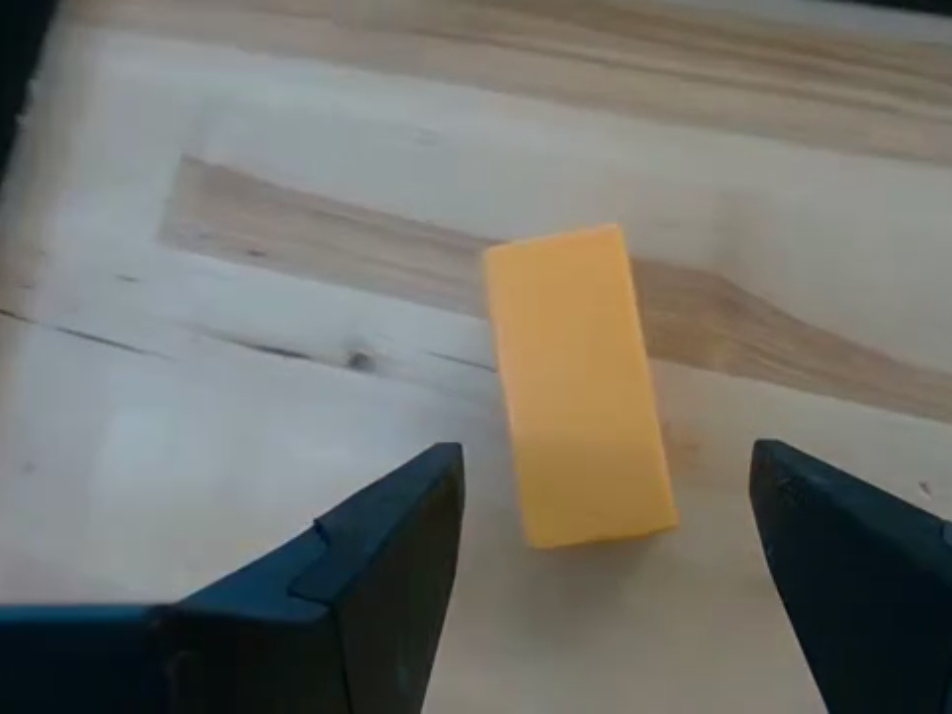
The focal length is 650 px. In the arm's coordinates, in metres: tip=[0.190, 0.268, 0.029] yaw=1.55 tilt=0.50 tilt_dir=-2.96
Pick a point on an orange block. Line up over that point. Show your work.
Orange block: at (578, 383)
Going straight down, the gripper lands at: (618, 472)
Gap right in the picture ≈ -0.007 m
Gap up in the picture ≈ 0.017 m
Picture right, in the arm's axes = (cos(yaw), sin(yaw)) = (cos(1.55), sin(1.55)) = (0.021, 1.000)
Picture up, in the arm's axes = (-sin(yaw), cos(yaw)) = (-1.000, 0.021)
Move = gap right × picture right + gap up × picture up = -0.007 × (0.021, 1.000) + 0.017 × (-1.000, 0.021) = (-0.017, -0.007) m
New position = tip + move = (0.190, 0.268) + (-0.017, -0.007) = (0.173, 0.261) m
Distance to move = √((-0.017)² + (-0.007)²) = 0.018 m
Lined up before moving (within 0.02 m)? 0.018 < 0.02, so yes
